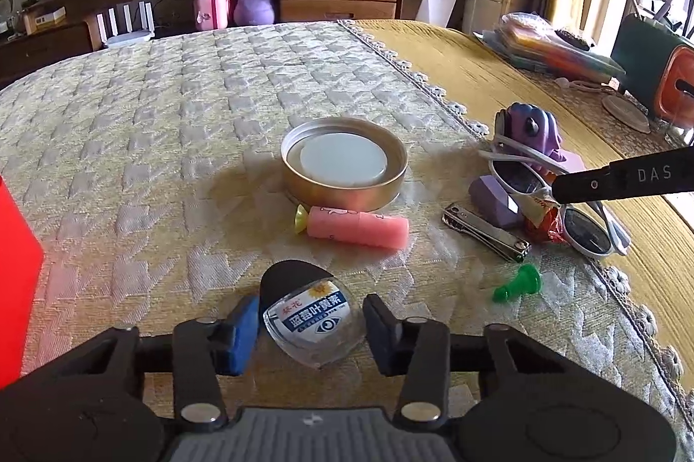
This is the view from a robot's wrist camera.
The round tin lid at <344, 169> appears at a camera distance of 21.3 cm.
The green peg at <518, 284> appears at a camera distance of 16.7 cm.
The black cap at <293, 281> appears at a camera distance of 16.1 cm.
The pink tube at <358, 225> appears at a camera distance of 18.9 cm.
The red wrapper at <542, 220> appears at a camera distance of 19.4 cm.
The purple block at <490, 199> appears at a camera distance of 20.7 cm.
